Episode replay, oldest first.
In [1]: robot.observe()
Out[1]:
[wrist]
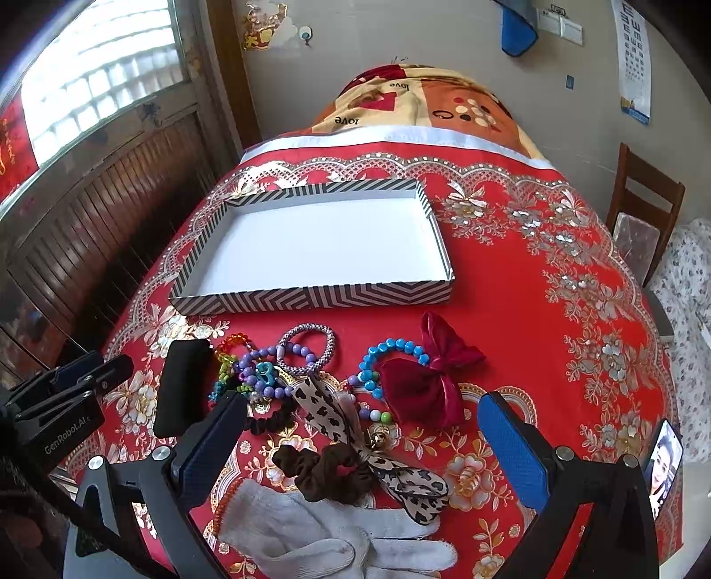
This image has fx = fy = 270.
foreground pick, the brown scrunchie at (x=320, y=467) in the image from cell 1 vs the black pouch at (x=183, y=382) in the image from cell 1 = the brown scrunchie
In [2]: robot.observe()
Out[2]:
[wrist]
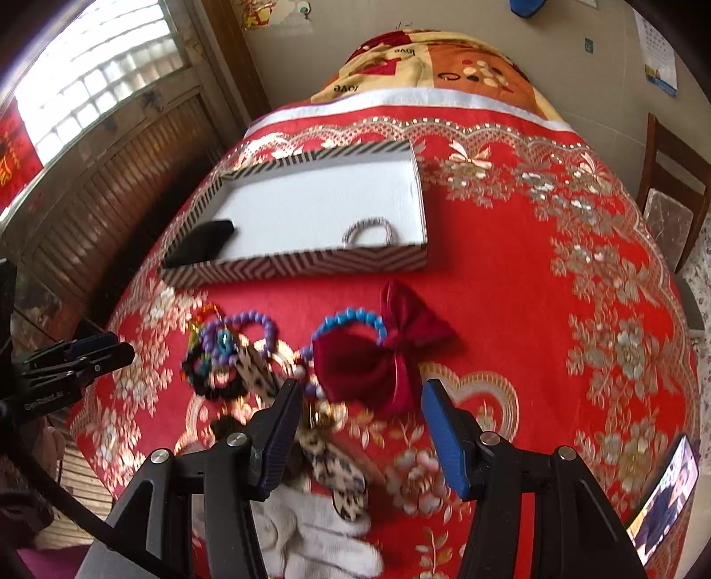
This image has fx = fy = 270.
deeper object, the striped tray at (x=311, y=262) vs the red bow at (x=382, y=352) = the striped tray
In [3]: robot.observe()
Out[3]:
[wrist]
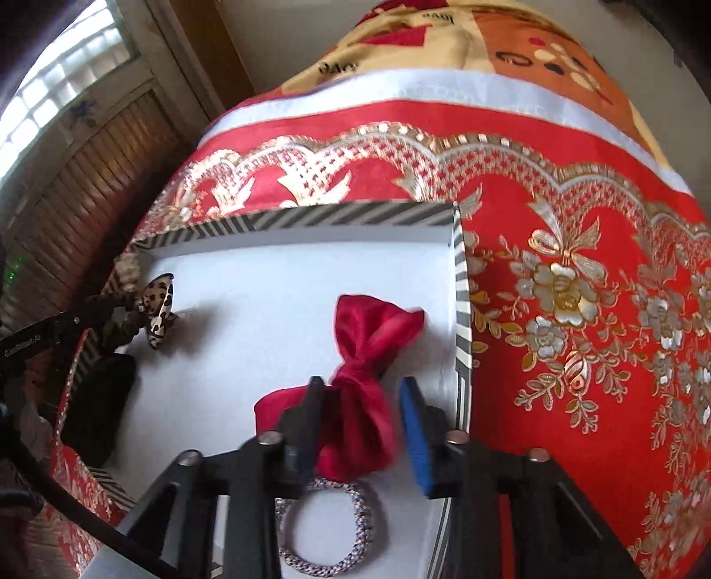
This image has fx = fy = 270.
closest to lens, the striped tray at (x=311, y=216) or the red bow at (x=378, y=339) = the red bow
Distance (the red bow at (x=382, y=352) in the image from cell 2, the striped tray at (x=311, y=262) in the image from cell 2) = 11.3 cm
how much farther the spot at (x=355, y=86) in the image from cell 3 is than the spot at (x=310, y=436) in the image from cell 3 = 13.8 cm
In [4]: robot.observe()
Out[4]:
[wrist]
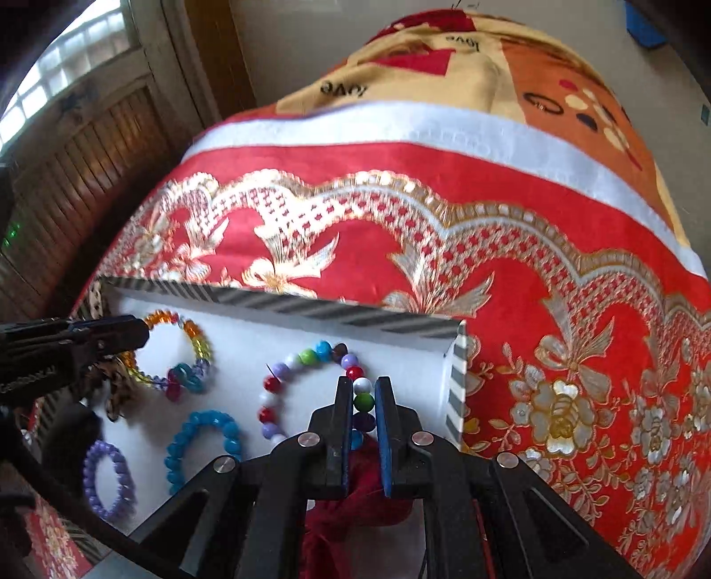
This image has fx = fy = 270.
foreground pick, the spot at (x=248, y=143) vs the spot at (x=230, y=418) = the spot at (x=230, y=418)
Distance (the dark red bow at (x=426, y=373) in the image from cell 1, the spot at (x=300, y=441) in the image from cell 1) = 12.0 cm
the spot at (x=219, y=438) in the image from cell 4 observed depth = 13.4 cm
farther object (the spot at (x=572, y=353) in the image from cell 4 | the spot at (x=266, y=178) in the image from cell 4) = the spot at (x=266, y=178) in the image from cell 4
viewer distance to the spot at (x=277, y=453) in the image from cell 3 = 7.3 cm
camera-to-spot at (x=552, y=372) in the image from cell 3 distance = 12.2 cm
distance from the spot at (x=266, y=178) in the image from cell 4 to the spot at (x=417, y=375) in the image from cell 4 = 20.4 cm
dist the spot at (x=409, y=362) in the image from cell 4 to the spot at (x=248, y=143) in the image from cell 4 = 26.5 cm
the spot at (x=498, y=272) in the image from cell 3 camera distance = 15.7 cm
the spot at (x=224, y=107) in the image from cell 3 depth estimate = 46.2 cm
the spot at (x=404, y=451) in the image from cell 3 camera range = 12.1 cm
